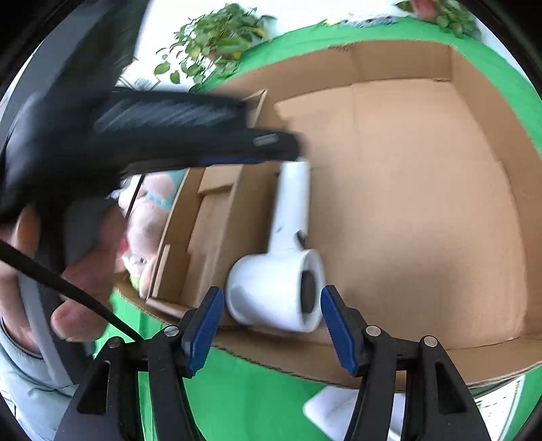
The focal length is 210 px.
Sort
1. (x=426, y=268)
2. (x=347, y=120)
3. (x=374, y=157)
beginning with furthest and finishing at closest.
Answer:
(x=347, y=120) > (x=374, y=157) > (x=426, y=268)

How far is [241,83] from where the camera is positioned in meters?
0.253

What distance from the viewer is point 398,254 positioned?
146 millimetres

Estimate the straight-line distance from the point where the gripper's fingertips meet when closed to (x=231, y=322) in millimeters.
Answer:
45

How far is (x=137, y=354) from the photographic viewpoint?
0.063 m

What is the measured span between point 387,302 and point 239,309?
112mm

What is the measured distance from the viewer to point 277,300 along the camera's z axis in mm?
125

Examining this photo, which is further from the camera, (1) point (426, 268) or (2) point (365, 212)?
(2) point (365, 212)

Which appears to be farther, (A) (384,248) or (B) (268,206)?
(B) (268,206)

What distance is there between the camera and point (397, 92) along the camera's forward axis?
18.2 centimetres

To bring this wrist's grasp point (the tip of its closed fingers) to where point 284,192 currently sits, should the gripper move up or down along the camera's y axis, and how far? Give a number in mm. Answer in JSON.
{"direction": "up", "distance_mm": 72}

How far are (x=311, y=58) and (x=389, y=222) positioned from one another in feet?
0.762

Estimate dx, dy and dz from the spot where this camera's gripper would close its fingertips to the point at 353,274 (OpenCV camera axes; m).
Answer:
(0.067, -0.004, 0.029)

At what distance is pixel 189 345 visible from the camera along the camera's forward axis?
0.228ft

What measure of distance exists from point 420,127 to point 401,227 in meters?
0.123

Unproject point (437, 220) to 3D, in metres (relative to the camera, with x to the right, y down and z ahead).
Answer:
(0.142, -0.013, 0.135)

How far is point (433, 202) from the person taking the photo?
0.463 ft

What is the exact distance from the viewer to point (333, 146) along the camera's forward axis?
21.0 cm

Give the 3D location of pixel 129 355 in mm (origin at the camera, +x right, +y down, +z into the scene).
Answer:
(-58, 49, 61)

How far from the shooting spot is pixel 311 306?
0.138 metres

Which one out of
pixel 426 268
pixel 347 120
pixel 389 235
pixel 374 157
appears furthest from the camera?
pixel 347 120

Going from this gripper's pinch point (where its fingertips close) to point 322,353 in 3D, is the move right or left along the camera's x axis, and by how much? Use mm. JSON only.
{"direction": "right", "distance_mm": 36}

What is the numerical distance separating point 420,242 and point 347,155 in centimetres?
11.5

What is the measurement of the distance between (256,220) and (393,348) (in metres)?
0.144

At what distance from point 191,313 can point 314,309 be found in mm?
85

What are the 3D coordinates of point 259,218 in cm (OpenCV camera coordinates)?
(-0.9, -1.4, 18.3)
